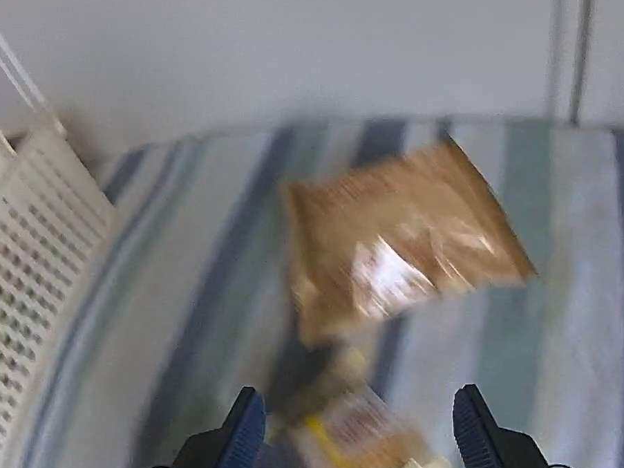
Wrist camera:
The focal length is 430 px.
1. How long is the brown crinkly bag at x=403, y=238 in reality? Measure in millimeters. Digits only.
103
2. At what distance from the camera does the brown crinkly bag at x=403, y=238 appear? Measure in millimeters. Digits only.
179
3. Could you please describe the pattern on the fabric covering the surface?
The fabric has stripes in blue, green and pale tones.
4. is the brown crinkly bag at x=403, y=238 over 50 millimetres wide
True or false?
True.
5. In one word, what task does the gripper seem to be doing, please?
Grasping
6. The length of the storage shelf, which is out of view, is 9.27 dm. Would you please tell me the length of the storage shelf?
9.27 dm
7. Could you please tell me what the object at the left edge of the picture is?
A white perforated basket
